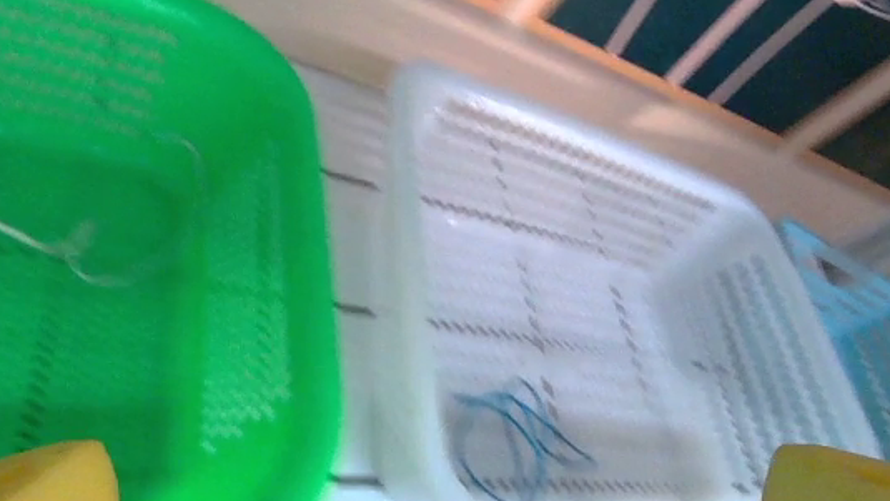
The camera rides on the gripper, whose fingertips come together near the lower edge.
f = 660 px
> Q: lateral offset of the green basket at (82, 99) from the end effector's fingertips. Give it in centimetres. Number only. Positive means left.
+18.0
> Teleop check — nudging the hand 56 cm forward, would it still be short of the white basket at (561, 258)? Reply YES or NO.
NO
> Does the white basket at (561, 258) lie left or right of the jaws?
right
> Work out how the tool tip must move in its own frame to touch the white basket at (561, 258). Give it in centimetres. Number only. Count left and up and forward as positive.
-10.1, -17.2, +38.6
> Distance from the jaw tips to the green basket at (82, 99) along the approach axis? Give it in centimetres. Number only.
26.1
